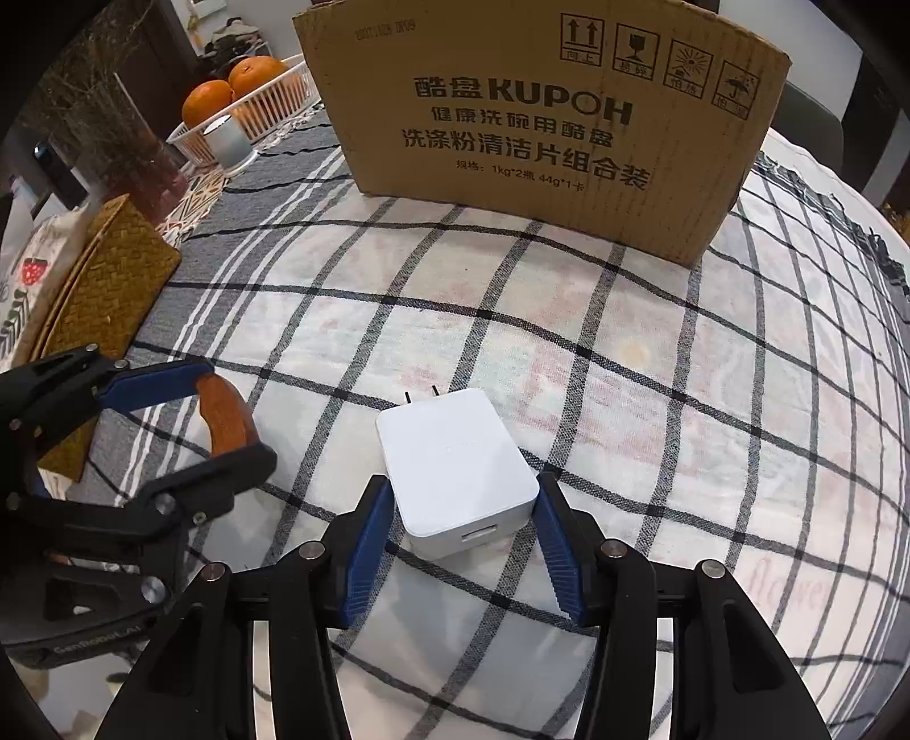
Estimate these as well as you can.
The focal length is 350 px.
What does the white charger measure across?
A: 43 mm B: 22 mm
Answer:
A
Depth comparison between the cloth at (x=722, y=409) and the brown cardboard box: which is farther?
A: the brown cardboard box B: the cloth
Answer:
B
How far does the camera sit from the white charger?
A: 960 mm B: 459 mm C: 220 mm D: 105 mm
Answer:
D
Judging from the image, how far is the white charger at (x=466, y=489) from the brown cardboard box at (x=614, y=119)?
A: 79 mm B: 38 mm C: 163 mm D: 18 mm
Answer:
C
